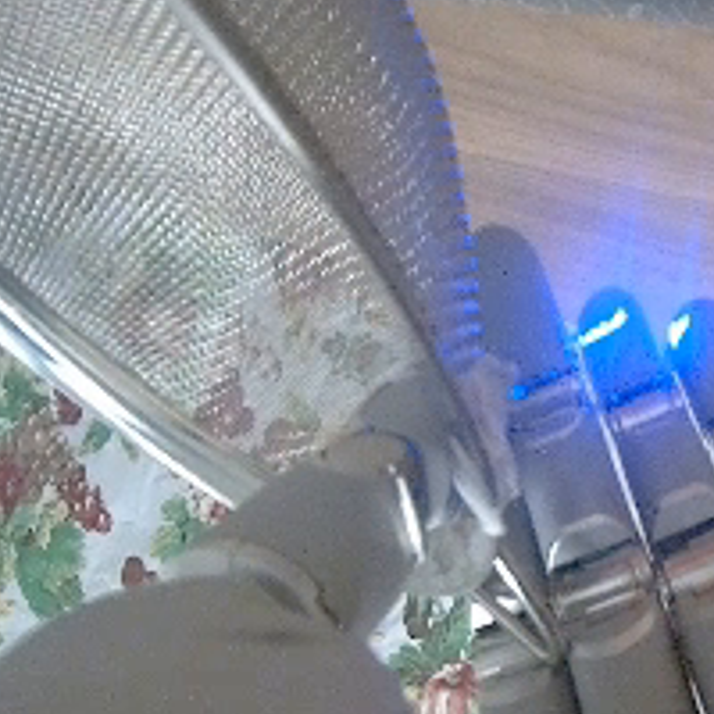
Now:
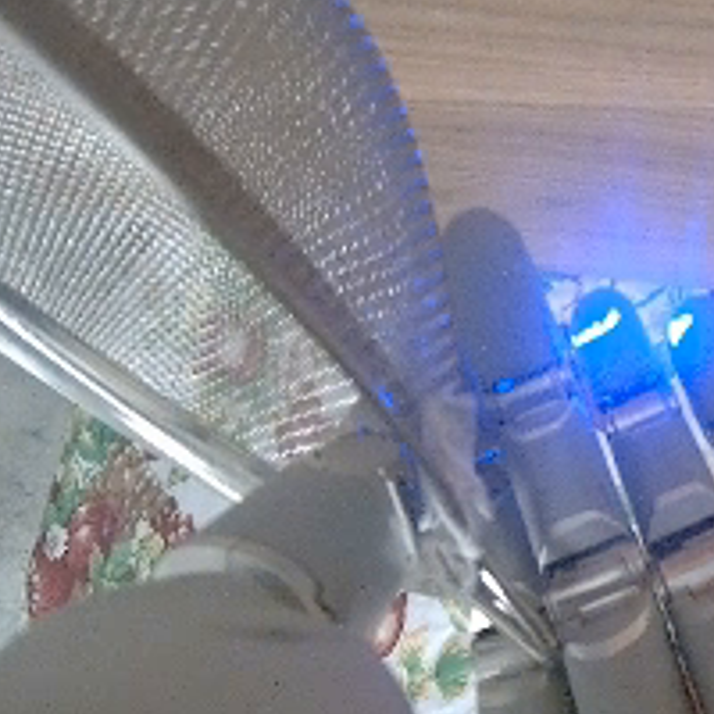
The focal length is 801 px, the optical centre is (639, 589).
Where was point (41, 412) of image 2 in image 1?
out of view
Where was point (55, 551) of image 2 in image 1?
out of view
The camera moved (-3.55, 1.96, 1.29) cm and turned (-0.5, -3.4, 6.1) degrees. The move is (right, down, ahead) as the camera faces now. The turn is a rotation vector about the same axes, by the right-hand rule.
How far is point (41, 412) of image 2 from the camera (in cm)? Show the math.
Match in image 1: out of view, so can't triangulate
Depth by eye ≈ 75.9 cm
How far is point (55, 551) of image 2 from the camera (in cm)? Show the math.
Match in image 1: out of view, so can't triangulate
Depth by eye ≈ 74.8 cm
